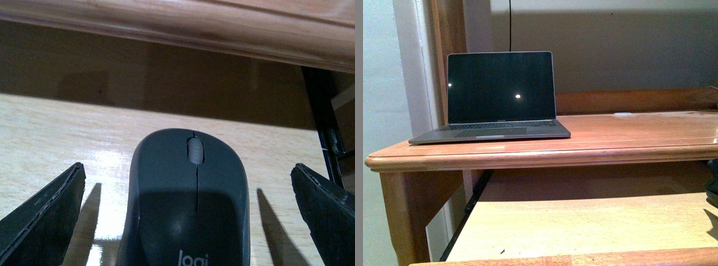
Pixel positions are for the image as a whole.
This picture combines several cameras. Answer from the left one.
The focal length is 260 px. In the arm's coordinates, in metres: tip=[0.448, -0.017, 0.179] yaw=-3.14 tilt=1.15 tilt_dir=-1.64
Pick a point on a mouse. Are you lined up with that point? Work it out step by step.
Mouse: pixel (188, 202)
Spot straight below the gripper: (180, 180)
Offset right in the picture ≈ 0.003 m
Offset up in the picture ≈ -0.009 m
Picture right, in the arm's axes = (cos(yaw), sin(yaw)) = (cos(-3.14), sin(-3.14)) = (-1.000, -0.002)
Picture up, in the arm's axes = (-sin(yaw), cos(yaw)) = (0.002, -1.000)
Move = offset right · picture right + offset up · picture up = 0.003 · (-1.000, -0.002) + (-0.009) · (0.002, -1.000) = (-0.003, 0.009) m
New position = tip + move = (0.448, -0.017) + (-0.003, 0.009) = (0.445, -0.008) m
Distance to move = √((-0.003)² + 0.009²) = 0.009 m
Lined up (within 0.02 m)? 0.009 < 0.02, so yes
